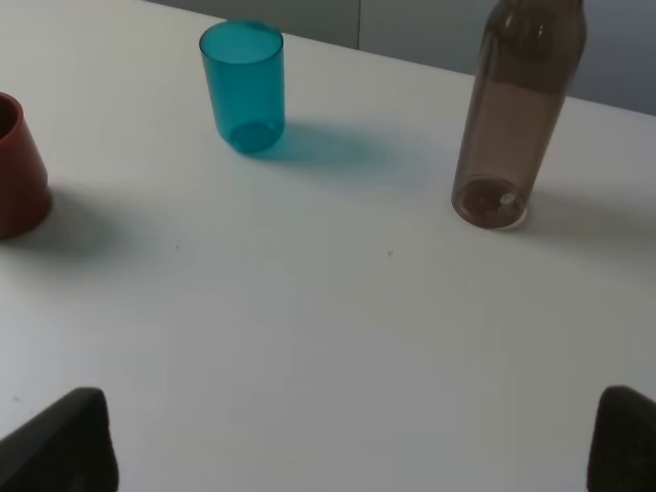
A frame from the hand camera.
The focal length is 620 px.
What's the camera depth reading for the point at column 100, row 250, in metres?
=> around 0.451 m
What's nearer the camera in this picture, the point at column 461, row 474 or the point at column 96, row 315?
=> the point at column 461, row 474
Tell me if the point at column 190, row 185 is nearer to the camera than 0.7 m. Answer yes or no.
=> yes
